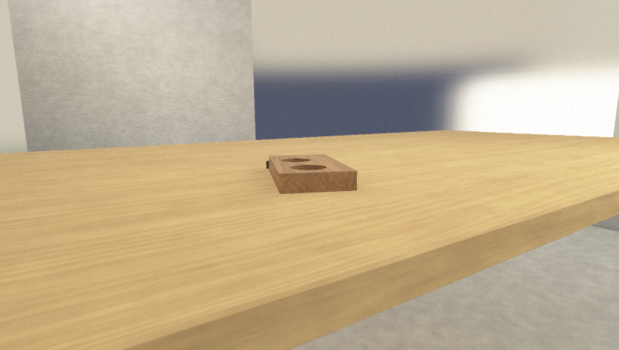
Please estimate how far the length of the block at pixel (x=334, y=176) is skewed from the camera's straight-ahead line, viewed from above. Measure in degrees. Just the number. 10
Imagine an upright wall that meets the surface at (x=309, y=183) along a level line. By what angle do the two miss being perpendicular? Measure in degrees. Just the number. 90
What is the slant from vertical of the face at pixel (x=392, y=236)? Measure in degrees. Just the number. 90
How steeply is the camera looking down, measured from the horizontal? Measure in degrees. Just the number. 10
